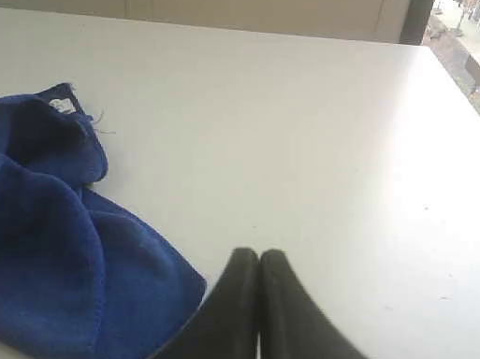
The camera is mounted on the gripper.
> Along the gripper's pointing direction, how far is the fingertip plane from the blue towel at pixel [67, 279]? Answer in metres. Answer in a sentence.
To be level with the blue towel at pixel [67, 279], the gripper must still advance 0.157 m.
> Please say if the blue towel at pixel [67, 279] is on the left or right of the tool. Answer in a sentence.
Relative to the end effector, the blue towel at pixel [67, 279] falls on the left.
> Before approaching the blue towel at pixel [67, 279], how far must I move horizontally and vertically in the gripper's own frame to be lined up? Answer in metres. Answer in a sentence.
The alignment correction needed for the blue towel at pixel [67, 279] in the gripper's frame is 0.121 m to the left and 0.104 m down.
